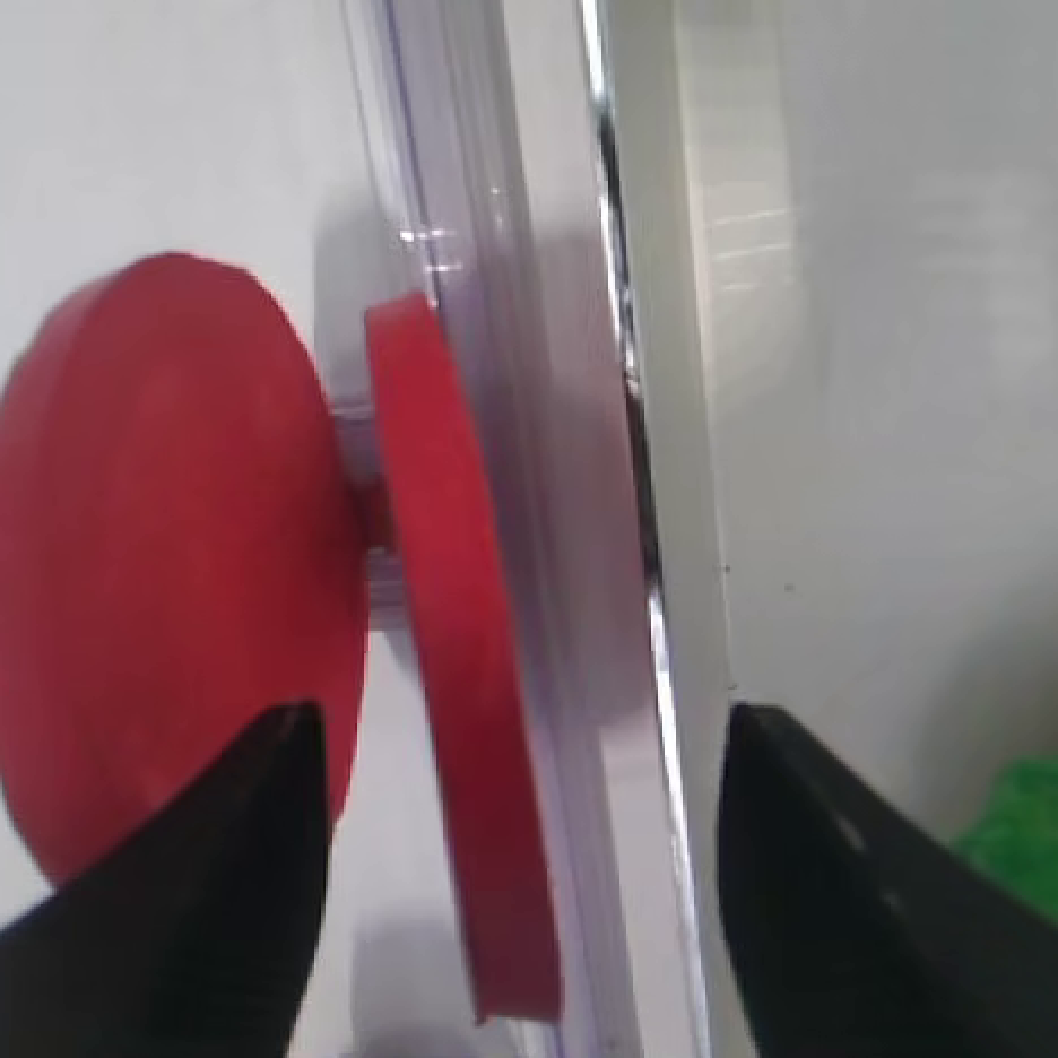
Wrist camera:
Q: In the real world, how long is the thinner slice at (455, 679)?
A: approximately 7.5 centimeters
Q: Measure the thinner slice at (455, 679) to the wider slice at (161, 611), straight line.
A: approximately 3.5 centimeters
